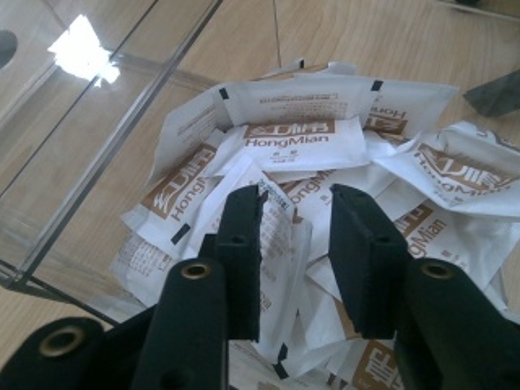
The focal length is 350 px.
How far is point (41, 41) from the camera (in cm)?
28.4
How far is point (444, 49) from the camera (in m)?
0.236
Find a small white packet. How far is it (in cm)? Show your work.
Location: (319, 145)
Endpoints: (218, 152), (364, 141)
Apparent size = sqrt((364 - 218)**2 + (152 - 141)**2) = 146 px
True size ~ 6.4 cm
Depth = focal length * true size / apparent size = 350 * 6.4 / 146 = 15.3 cm
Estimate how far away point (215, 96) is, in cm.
15.7
